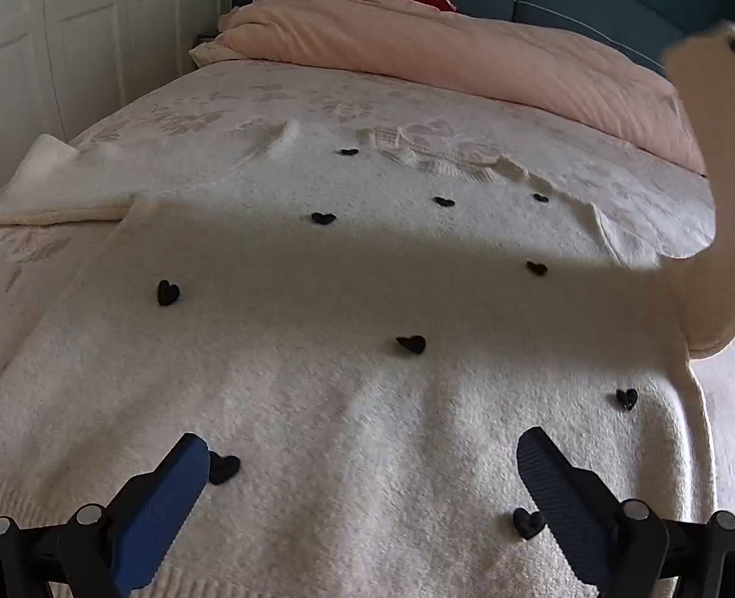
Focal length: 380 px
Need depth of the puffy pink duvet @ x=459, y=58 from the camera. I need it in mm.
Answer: 728 mm
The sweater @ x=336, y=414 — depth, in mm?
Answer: 191 mm
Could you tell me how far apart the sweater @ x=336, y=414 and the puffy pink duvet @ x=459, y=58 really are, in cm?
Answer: 84.8 cm
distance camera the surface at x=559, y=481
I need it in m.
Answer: 0.080 m
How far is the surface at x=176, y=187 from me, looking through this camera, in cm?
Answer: 33.6 cm
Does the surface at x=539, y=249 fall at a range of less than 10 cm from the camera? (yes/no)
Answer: No
